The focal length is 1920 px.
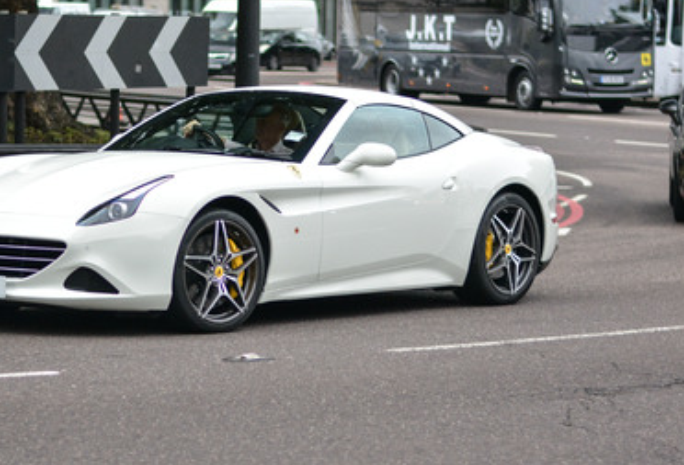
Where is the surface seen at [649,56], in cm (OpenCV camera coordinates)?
(677, -388, 4260)

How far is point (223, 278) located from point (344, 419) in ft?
8.32

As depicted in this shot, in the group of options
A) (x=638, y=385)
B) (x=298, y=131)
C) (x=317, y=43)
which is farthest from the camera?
(x=317, y=43)

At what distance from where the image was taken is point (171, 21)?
1783cm

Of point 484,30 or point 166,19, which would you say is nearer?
point 166,19

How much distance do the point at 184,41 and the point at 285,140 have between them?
6927 mm

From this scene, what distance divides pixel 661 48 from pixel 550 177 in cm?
3416

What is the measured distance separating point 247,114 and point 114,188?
4.92 feet

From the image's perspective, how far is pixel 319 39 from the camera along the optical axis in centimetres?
7304

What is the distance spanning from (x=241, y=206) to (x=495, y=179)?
2.36m

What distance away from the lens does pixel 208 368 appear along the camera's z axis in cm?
927

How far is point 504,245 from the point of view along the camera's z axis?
40.8 ft

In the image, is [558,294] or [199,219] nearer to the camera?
[199,219]

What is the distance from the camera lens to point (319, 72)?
69662 mm

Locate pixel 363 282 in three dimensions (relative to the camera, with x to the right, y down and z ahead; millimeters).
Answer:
(125, 294, 11388)

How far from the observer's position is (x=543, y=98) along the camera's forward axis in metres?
42.2

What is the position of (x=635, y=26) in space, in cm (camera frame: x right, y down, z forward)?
(641, -451, 4237)

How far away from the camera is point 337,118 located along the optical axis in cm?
1144

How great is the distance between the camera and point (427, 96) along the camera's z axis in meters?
49.9

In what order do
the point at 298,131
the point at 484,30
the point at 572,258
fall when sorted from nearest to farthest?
the point at 298,131 < the point at 572,258 < the point at 484,30

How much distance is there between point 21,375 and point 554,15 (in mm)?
33838

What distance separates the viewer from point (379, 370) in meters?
9.47

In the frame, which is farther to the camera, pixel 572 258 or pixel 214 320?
pixel 572 258
